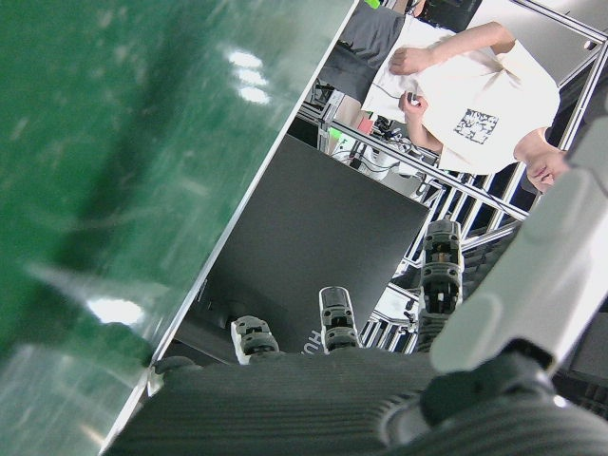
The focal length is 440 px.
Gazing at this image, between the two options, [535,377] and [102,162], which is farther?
[102,162]

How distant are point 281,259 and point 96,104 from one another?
50.6cm

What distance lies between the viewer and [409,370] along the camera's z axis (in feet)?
0.30

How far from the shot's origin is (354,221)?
0.54 meters

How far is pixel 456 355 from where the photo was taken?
0.241 feet

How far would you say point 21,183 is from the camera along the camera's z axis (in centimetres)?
6.7

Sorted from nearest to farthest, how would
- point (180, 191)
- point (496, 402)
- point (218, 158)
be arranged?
point (496, 402)
point (180, 191)
point (218, 158)

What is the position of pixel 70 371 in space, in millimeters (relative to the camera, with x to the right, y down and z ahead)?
(-63, 38, 118)

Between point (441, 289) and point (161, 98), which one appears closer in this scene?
point (161, 98)

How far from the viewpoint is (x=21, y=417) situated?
0.10m

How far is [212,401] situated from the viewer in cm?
8.1

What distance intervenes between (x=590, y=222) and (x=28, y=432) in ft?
0.43

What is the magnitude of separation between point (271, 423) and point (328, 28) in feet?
0.69

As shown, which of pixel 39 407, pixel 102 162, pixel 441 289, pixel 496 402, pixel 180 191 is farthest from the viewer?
pixel 441 289

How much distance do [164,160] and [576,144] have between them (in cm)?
9.1

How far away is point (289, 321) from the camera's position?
1.945 feet

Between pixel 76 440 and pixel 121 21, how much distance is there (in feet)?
0.45

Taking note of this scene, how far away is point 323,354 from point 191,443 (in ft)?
0.13

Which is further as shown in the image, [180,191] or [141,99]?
[180,191]

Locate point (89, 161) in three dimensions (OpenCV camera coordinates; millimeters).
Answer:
(-40, -13, 82)

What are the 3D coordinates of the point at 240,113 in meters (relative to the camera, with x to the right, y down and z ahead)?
(-0.023, -0.042, 0.158)

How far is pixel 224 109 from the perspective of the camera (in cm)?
13.9

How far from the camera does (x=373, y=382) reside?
0.09 meters
